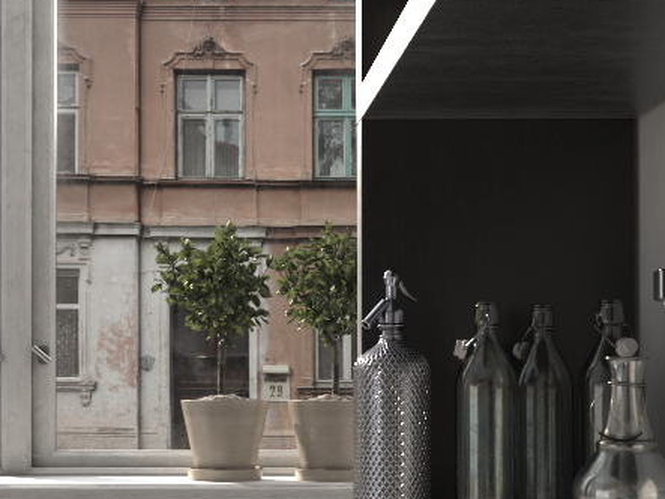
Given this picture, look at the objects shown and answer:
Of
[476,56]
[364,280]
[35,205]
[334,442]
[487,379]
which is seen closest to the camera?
[476,56]

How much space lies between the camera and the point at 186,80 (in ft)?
9.46

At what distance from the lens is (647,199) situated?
200 cm

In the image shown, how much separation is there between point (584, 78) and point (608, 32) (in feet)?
0.73

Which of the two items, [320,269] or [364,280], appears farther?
[320,269]

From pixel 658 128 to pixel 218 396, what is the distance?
3.49 feet

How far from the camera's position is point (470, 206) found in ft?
6.57

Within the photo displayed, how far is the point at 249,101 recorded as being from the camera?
9.49ft

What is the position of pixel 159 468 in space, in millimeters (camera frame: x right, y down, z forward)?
(-360, 457, 2750)

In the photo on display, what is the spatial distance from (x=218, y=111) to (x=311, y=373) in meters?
0.59

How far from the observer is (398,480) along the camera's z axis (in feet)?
5.97

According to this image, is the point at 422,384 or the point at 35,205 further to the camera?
the point at 35,205

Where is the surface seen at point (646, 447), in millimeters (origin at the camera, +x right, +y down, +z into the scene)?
(380, 242, 1658)

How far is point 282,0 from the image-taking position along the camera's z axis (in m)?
2.93

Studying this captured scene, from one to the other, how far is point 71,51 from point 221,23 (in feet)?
1.08

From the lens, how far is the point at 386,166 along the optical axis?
6.54 ft

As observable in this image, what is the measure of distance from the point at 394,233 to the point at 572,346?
1.01 ft

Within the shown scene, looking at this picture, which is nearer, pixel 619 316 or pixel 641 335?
pixel 619 316

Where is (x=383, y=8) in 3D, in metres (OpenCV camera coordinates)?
(0.07, -0.35, 2.02)

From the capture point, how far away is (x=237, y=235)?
2.66 m

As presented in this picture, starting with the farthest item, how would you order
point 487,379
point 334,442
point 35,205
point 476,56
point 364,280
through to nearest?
point 35,205 → point 334,442 → point 364,280 → point 487,379 → point 476,56

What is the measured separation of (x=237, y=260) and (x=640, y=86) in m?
0.99

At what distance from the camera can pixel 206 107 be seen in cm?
288
